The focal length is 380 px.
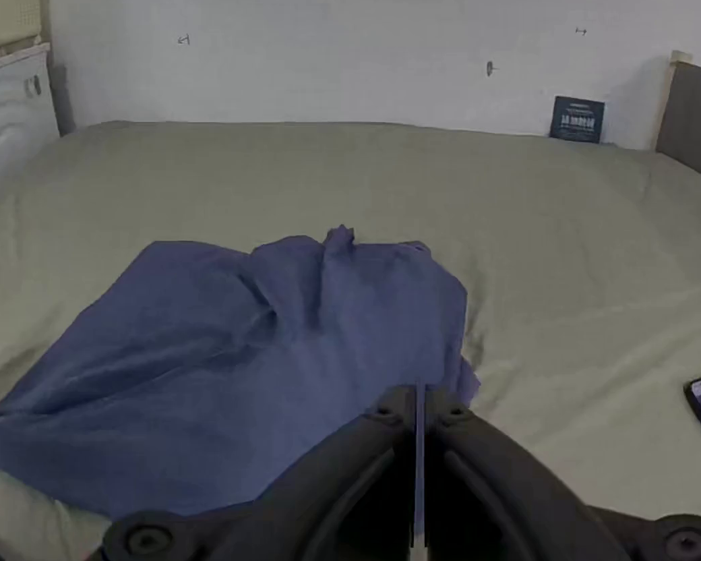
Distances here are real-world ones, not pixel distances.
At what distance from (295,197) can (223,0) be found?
79.9 centimetres

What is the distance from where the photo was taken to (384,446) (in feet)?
0.273

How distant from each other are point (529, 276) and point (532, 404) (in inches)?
7.75

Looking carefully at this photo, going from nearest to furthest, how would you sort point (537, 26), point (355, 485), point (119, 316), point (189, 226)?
point (355, 485), point (119, 316), point (189, 226), point (537, 26)

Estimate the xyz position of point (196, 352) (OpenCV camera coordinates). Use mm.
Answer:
(-167, 81, 396)

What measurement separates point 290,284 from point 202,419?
0.179 meters

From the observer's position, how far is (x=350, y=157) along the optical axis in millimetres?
823

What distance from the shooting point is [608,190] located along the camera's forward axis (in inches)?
25.33

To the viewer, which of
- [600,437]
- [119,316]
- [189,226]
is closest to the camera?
[600,437]

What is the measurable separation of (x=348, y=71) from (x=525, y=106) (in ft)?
1.810

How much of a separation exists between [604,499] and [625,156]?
94.8 centimetres

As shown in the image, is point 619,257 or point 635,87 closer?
point 619,257

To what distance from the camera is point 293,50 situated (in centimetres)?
99.9

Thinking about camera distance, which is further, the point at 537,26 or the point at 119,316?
the point at 537,26

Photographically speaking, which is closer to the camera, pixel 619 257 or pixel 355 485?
pixel 355 485

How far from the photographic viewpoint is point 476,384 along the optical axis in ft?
1.159

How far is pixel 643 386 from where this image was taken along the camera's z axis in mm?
318

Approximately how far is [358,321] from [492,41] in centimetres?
94.9

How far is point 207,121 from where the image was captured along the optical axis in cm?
118.2

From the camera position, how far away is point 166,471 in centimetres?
29.5

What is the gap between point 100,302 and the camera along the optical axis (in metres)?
0.450

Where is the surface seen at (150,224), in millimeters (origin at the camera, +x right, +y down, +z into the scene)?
(-346, -83, 606)

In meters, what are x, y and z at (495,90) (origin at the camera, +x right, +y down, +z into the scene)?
(0.418, -0.560, 0.973)
